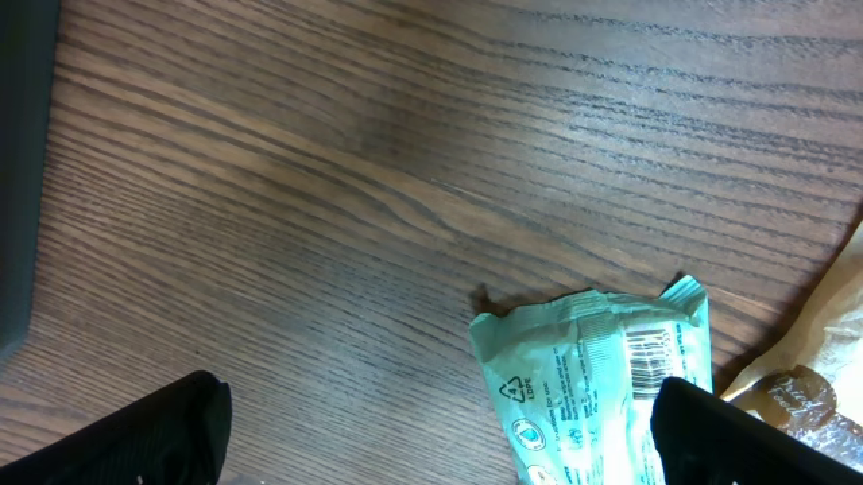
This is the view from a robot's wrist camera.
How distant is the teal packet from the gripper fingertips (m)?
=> 0.072 m
